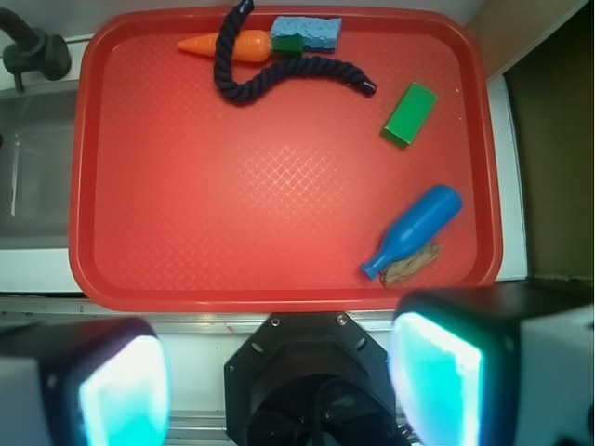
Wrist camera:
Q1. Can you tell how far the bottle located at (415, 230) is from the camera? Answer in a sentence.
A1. The camera sees the bottle located at (415, 230) at a depth of 27.1 cm.

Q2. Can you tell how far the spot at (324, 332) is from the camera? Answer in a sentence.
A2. The camera sees the spot at (324, 332) at a depth of 25.7 cm.

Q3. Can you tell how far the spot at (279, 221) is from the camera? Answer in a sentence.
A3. The camera sees the spot at (279, 221) at a depth of 28.8 cm.

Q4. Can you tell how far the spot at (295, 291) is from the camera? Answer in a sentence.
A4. The camera sees the spot at (295, 291) at a depth of 28.1 cm.

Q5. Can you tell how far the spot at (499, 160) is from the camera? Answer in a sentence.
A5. The camera sees the spot at (499, 160) at a depth of 30.0 cm.

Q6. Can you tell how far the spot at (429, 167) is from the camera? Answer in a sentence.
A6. The camera sees the spot at (429, 167) at a depth of 29.5 cm.

